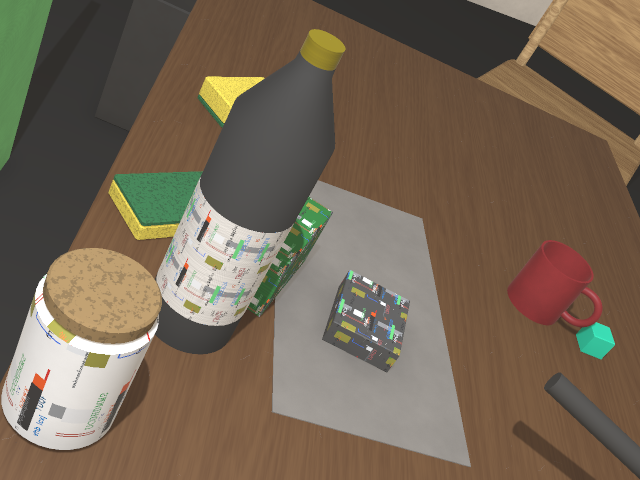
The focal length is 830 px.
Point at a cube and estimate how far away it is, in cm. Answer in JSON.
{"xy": [595, 340], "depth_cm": 103.5}
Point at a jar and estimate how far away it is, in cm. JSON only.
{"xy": [80, 348], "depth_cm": 55.8}
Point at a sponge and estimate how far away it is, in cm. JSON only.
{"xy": [153, 201], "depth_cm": 85.8}
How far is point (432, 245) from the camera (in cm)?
108.2
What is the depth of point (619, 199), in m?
1.467
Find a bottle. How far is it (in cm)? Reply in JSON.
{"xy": [248, 198], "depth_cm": 65.5}
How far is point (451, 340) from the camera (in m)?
0.948
